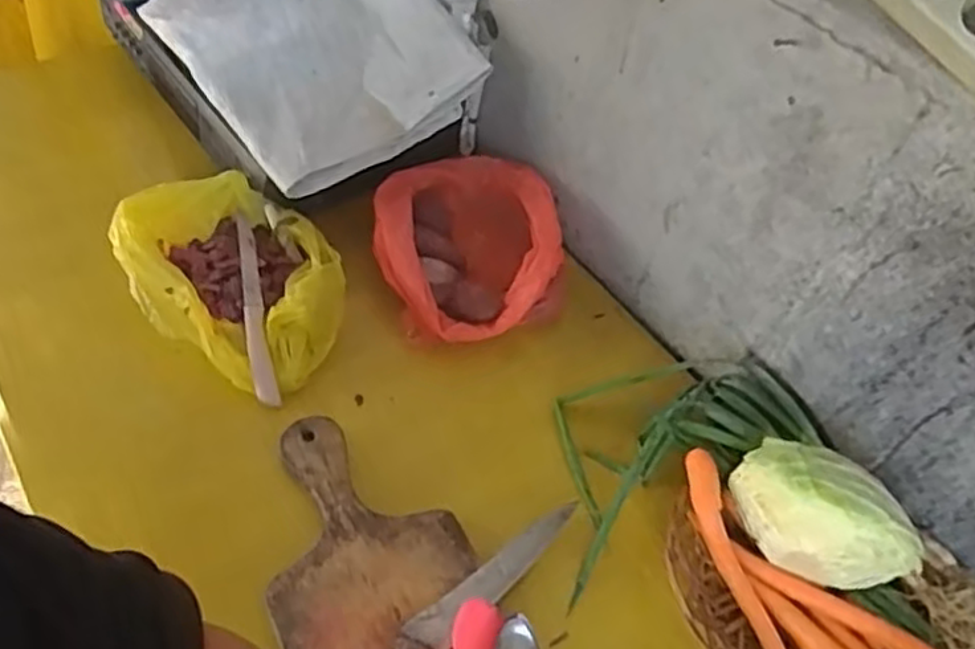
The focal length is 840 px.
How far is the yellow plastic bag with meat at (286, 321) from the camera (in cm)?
83.6
